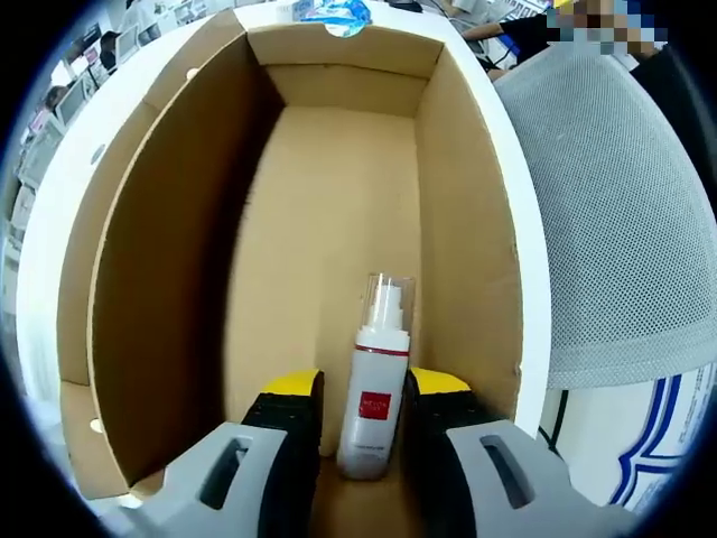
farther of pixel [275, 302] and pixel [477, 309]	pixel [275, 302]
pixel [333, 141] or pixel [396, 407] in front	pixel [396, 407]
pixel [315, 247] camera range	14.8 cm
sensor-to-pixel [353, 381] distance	9.2 cm
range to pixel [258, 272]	13.9 cm
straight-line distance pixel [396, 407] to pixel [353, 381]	2.2 cm
